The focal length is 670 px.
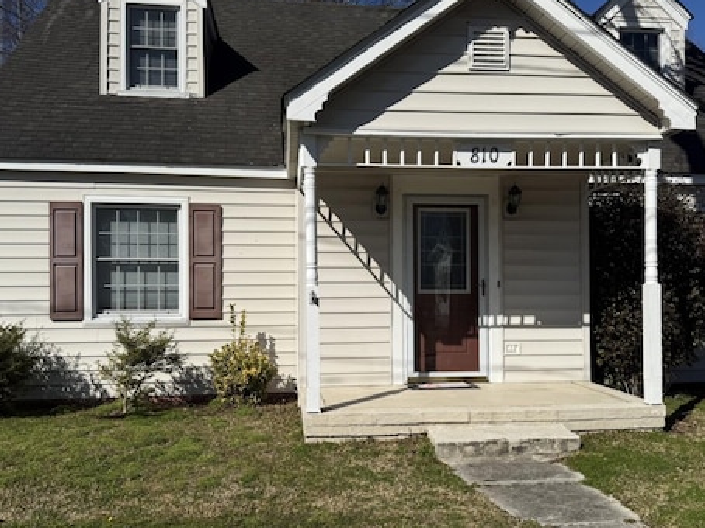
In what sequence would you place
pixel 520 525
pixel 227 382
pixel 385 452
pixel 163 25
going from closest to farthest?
pixel 520 525
pixel 385 452
pixel 227 382
pixel 163 25

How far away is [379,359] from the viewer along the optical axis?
7691 mm

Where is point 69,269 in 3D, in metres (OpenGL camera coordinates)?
(-3.31, -0.07, -7.97)

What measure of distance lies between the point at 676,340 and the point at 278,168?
5.11 m

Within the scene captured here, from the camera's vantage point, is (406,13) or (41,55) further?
(41,55)

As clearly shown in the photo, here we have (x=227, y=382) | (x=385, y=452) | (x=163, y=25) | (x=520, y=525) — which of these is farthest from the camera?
(x=163, y=25)

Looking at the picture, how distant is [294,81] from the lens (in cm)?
985

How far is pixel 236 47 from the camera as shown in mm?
10404

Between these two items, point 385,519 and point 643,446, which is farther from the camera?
point 643,446

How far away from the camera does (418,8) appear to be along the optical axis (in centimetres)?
612

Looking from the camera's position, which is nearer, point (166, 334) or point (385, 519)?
point (385, 519)

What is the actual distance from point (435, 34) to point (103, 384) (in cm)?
547

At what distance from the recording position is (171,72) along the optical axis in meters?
9.25

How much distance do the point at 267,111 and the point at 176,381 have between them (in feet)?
12.4

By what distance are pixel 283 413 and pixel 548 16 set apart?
190 inches

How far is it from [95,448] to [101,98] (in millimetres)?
4846

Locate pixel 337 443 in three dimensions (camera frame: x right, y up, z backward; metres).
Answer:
(-0.13, -1.60, -5.96)

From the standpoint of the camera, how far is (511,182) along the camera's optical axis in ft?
25.8

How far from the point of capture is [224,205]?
832 centimetres

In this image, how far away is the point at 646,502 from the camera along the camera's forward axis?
4.40m

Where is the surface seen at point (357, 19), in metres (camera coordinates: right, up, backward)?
(0.10, 4.07, -11.30)

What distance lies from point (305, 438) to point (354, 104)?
3083 millimetres

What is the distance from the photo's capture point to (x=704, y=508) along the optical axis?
424cm
